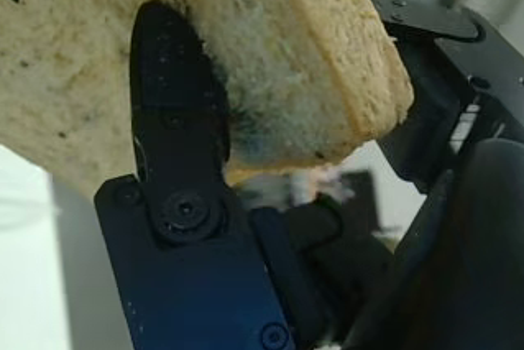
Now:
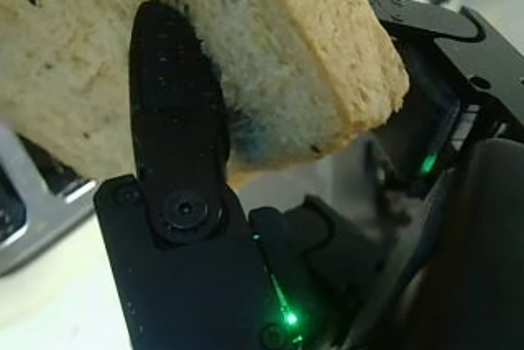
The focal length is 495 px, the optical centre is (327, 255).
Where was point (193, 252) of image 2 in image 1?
on the gripper
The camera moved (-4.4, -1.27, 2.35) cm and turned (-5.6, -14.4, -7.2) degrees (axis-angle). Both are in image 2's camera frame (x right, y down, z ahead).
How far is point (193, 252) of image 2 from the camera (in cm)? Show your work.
Same point in image 1: it moves with the camera, so can't triangulate
Depth: about 7.7 cm
